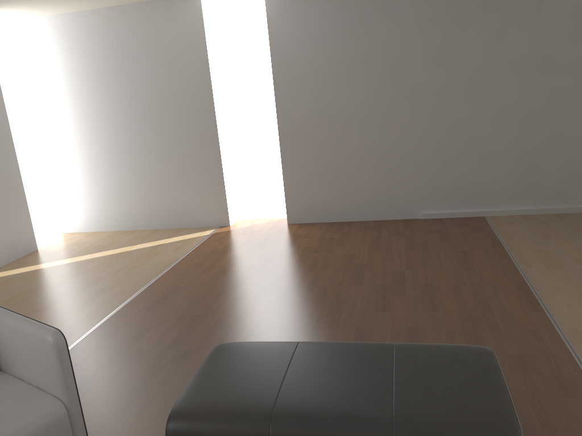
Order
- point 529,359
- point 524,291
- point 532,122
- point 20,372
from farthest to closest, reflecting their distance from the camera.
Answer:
1. point 532,122
2. point 524,291
3. point 529,359
4. point 20,372

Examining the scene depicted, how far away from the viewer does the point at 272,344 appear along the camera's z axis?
2.35 meters

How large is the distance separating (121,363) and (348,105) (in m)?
3.53

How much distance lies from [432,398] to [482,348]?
46 centimetres

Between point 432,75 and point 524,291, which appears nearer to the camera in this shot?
point 524,291

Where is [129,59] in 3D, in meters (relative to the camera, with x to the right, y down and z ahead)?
(-1.84, -1.80, 5.73)

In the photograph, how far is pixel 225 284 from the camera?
13.6 ft

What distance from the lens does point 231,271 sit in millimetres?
4424

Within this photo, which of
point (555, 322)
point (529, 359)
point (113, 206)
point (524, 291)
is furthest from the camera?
point (113, 206)

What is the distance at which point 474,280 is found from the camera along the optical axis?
371cm

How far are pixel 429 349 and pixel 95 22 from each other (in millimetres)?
5292

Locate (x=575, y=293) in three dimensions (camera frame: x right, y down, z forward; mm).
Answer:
(1885, 503, 3339)

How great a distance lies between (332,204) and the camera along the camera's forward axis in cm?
568

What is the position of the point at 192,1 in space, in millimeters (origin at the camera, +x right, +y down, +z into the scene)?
(-1054, -2331, 5418)

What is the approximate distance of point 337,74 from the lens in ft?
17.4

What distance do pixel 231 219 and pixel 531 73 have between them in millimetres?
3571

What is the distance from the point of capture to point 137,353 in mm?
3118

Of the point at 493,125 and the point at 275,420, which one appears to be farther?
the point at 493,125

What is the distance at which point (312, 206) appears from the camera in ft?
18.8

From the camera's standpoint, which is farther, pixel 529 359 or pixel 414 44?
pixel 414 44

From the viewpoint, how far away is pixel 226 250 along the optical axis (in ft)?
16.6

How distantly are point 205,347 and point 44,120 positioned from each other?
4.39 m

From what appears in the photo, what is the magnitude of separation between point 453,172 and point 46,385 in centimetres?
440
